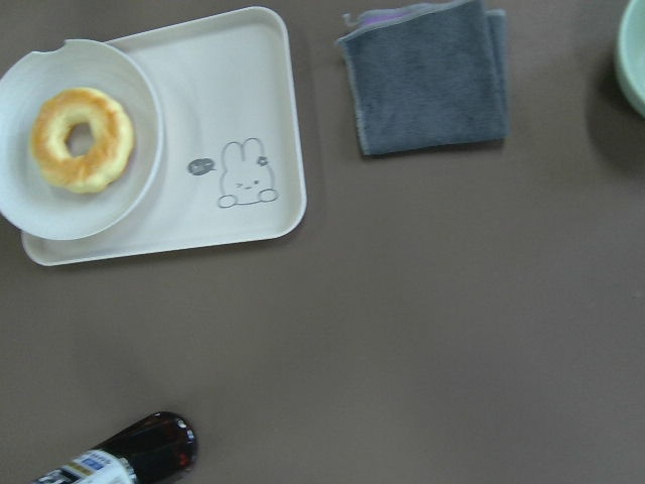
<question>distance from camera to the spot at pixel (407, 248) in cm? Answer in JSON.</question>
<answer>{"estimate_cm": 40.4}</answer>
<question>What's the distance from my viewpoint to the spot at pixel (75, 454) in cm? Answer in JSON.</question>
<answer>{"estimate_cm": 46.5}</answer>
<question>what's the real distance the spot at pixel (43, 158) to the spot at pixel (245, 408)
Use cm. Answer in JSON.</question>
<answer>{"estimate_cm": 30.7}</answer>
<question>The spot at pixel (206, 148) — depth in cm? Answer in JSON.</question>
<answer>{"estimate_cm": 45.2}</answer>
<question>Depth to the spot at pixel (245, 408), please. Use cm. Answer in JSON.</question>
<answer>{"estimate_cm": 42.8}</answer>
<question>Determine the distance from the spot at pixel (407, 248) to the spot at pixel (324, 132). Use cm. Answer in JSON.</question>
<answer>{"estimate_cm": 13.1}</answer>
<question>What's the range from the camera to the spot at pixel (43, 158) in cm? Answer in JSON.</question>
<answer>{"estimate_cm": 44.9}</answer>
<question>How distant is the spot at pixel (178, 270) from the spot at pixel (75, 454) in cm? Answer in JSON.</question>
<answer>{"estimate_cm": 21.5}</answer>
